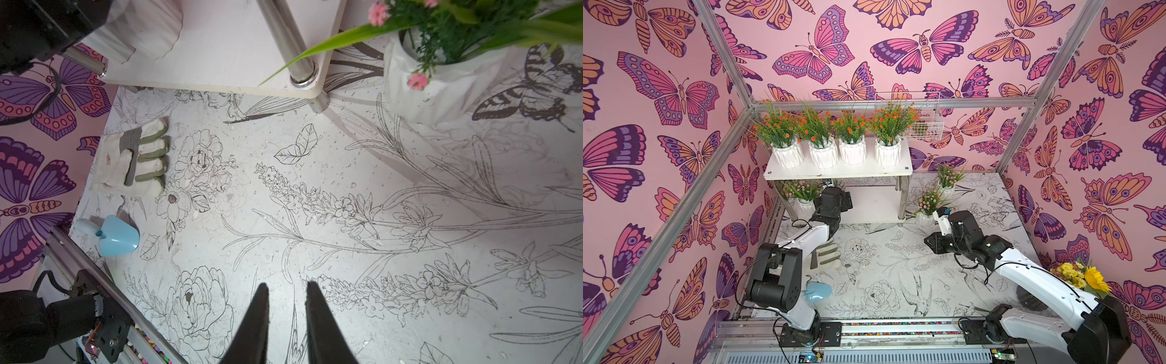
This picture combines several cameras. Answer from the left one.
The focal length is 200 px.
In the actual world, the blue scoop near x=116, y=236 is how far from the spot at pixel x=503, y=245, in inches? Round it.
21in

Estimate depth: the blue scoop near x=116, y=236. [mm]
383mm

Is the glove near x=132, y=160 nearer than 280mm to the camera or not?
no

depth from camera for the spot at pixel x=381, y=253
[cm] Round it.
21cm

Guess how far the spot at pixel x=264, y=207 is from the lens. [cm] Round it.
28cm

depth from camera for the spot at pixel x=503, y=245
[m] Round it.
0.17m

